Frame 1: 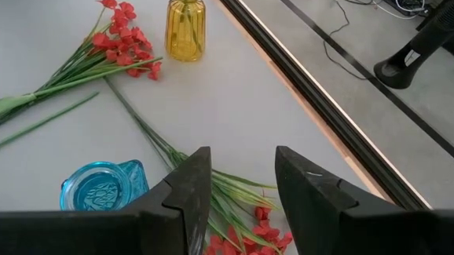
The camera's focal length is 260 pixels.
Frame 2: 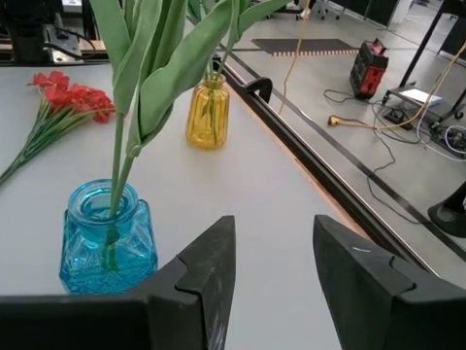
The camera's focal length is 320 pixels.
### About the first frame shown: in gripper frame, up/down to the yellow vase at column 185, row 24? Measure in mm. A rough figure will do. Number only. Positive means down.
-49

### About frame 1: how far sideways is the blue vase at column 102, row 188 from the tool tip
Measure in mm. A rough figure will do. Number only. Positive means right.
-94

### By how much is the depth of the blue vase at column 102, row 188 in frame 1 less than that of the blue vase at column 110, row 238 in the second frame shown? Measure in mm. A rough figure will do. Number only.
45

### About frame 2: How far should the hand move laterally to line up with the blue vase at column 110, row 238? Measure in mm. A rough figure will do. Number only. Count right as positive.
-108

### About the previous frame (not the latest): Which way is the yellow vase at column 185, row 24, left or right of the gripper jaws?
left

